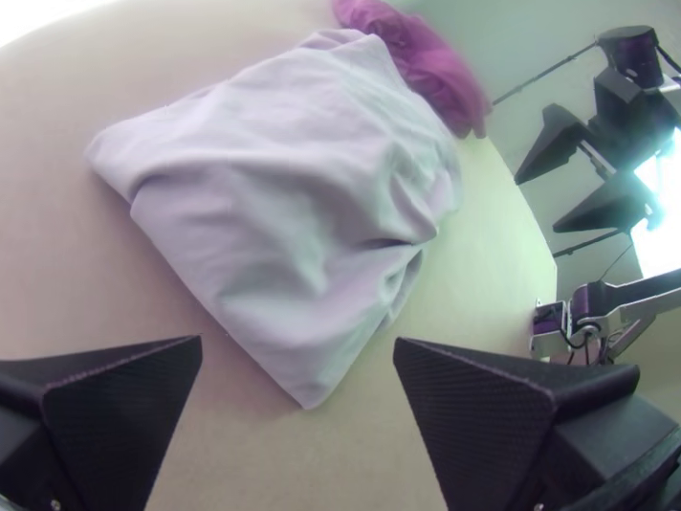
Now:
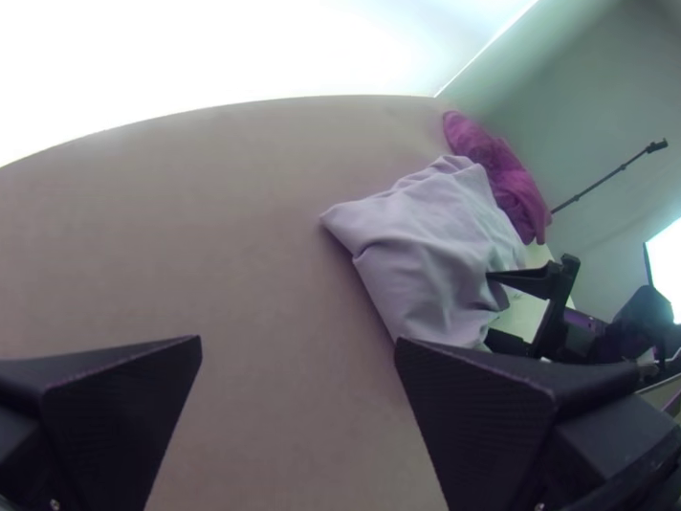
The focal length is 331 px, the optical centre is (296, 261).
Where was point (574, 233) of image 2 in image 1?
[521, 126]
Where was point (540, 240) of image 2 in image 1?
[480, 133]
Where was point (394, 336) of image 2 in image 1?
[220, 323]
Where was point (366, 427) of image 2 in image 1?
[205, 463]
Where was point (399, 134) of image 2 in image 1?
[256, 16]
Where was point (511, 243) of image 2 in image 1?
[431, 136]
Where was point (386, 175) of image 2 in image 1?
[224, 68]
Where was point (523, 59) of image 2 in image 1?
out of view
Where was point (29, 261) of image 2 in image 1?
out of view
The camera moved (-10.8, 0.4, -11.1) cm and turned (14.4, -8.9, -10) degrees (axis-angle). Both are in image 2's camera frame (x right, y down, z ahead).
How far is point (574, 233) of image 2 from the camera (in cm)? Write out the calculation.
Match in image 1: (521, 126)
Lens distortion: too large to triangulate
Depth ≈ 138.4 cm
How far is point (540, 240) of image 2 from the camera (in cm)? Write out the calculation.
Match in image 1: (480, 133)
Lens distortion: too large to triangulate
Depth ≈ 50.9 cm
